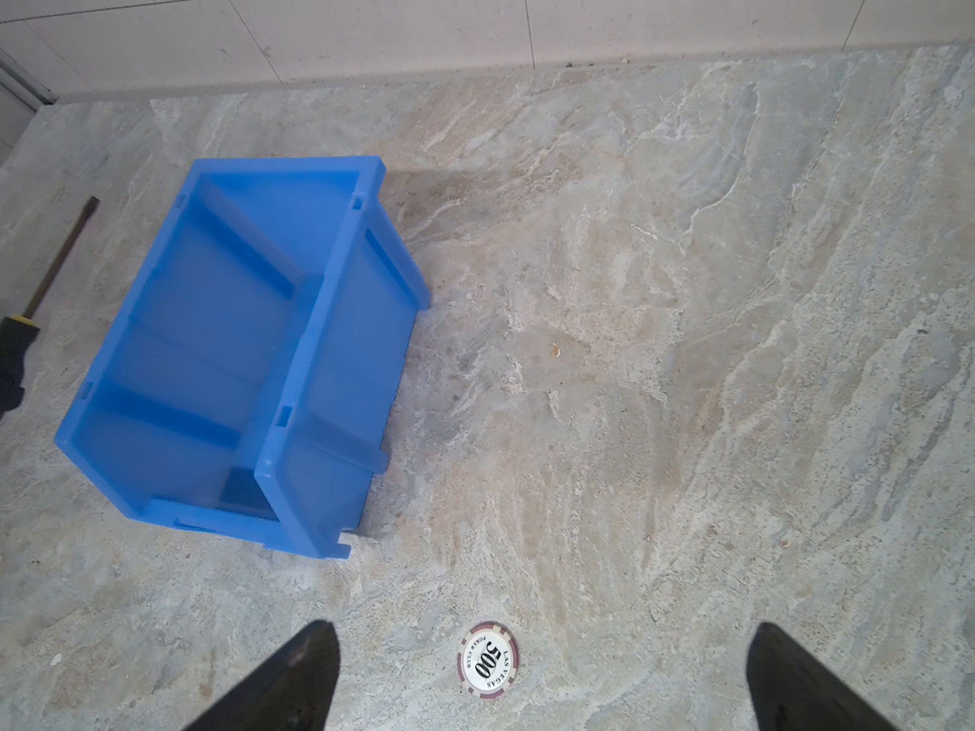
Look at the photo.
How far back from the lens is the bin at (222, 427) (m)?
0.34 m
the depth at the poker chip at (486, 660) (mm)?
272 mm
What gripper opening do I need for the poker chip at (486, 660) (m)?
0.04 m
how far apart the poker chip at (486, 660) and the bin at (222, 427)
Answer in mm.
271 mm
